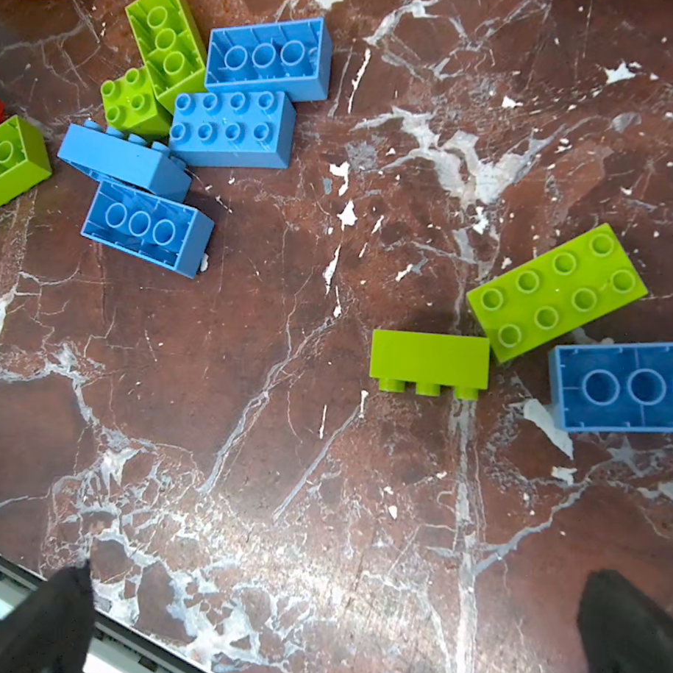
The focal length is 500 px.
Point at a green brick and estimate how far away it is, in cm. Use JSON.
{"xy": [580, 281], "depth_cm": 20.7}
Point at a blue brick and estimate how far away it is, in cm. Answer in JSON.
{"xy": [232, 128], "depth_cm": 25.9}
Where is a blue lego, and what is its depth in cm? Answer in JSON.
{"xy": [629, 388], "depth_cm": 19.4}
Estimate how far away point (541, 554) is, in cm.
21.1
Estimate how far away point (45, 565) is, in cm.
27.0
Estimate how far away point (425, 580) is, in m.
0.22
